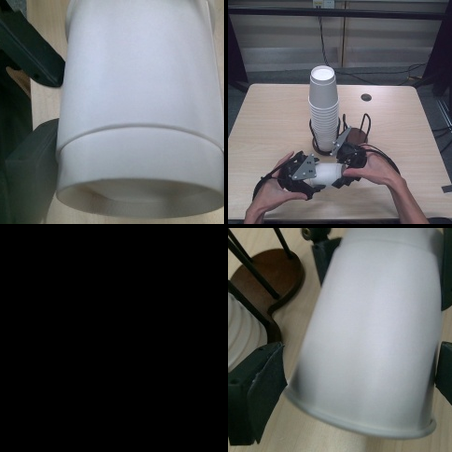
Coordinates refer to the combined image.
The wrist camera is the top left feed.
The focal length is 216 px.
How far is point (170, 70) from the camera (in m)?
0.062
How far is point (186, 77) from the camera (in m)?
0.063
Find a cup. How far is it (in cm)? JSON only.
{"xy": [142, 99], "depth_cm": 5.8}
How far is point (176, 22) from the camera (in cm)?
7.0
